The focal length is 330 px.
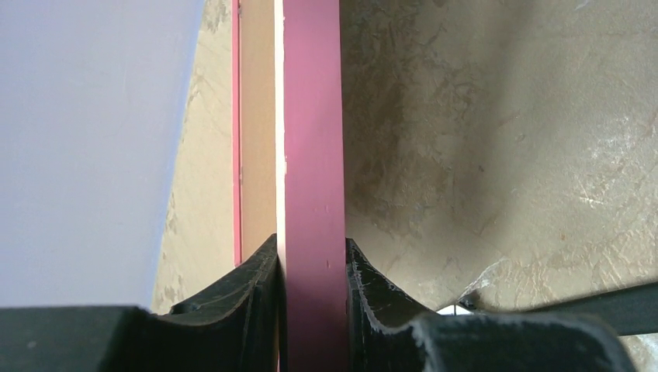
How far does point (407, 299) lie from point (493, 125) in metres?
0.18

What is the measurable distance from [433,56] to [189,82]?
446mm

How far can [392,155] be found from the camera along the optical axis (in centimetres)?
27.8

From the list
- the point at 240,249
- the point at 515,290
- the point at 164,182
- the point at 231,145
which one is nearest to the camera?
the point at 515,290

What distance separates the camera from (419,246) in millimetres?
260

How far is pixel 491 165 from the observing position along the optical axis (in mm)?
224

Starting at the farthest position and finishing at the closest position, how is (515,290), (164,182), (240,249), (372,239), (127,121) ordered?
(164,182) > (127,121) > (240,249) > (372,239) > (515,290)

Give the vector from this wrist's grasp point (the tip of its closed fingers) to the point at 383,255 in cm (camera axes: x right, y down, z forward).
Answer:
(5.0, 3.2, 13.4)

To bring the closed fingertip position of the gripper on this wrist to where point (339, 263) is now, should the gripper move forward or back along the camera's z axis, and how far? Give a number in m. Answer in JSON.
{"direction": "back", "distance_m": 0.040}

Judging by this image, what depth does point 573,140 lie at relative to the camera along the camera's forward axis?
193 millimetres

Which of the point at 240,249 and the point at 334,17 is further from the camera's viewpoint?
the point at 240,249

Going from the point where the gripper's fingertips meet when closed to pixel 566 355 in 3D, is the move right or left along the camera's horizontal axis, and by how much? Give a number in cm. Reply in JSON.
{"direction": "right", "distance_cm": 3.0}

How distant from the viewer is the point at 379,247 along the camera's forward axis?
285 millimetres

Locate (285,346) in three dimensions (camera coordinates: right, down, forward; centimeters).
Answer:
(-1.5, 4.9, 10.3)

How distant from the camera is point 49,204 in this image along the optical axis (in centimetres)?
50.0

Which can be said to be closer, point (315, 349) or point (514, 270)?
point (315, 349)

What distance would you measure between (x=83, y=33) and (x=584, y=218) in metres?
0.61

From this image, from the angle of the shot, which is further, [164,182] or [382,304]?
[164,182]

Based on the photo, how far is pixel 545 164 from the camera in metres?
0.20

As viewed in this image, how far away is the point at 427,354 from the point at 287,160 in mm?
78

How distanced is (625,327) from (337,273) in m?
0.17

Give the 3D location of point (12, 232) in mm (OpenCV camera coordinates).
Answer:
(-471, 64, 484)

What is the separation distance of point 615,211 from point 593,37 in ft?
0.33

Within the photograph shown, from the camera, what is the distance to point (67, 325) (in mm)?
32

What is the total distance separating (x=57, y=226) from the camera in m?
0.52

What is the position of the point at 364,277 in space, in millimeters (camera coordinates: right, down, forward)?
(9, 25, 96)

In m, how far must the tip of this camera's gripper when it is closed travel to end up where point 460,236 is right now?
0.13
